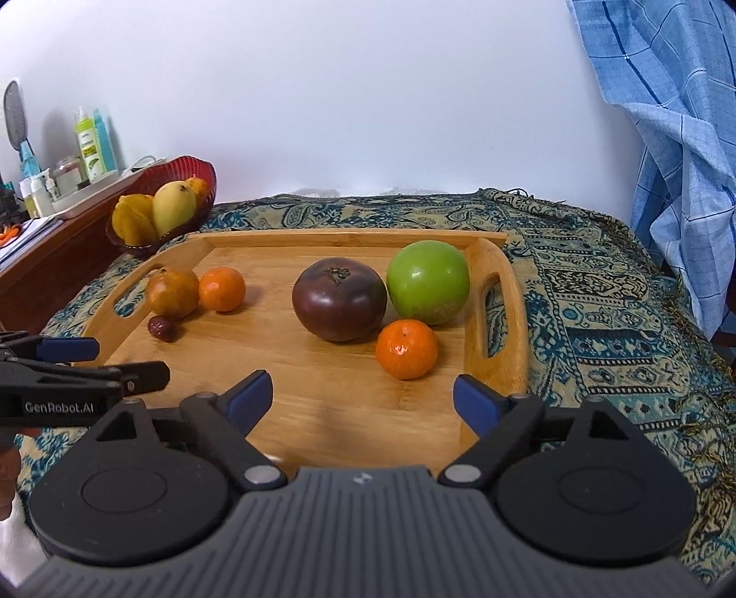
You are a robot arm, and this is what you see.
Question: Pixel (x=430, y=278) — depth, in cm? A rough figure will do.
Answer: around 21 cm

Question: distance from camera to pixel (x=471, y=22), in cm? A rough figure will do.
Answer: around 41 cm

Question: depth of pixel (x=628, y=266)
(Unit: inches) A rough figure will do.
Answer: around 12 in

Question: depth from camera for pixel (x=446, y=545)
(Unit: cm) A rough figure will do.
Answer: around 4 cm

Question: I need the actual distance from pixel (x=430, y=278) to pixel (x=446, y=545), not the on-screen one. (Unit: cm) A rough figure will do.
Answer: around 18 cm

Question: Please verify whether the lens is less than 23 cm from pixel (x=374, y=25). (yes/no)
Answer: no

